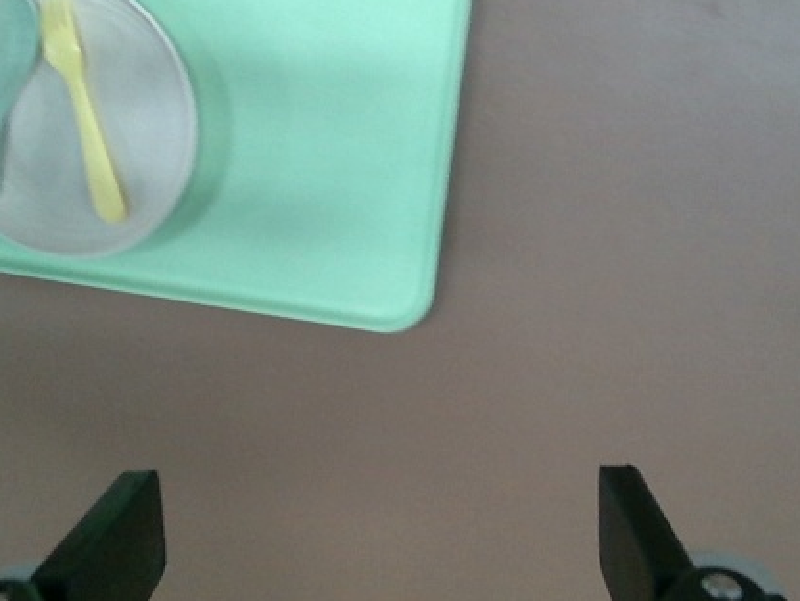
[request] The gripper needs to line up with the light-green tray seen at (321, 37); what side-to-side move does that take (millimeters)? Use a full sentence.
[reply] Seen from the wrist camera, the light-green tray seen at (321, 37) is offset from the fingertips by 58 millimeters to the left.
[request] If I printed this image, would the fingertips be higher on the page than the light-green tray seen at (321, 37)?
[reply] No.
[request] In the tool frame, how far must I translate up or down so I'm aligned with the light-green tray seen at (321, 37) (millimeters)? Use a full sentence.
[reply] The gripper's vertical error to the light-green tray seen at (321, 37), expressed in its own frame, is 134 millimeters up.
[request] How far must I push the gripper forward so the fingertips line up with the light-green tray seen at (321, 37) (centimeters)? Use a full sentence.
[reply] The remaining forward travel before the fingers are even with the light-green tray seen at (321, 37) is 34.7 centimeters.
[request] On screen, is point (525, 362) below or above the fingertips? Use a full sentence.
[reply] In the photo, point (525, 362) is above the fingertips.
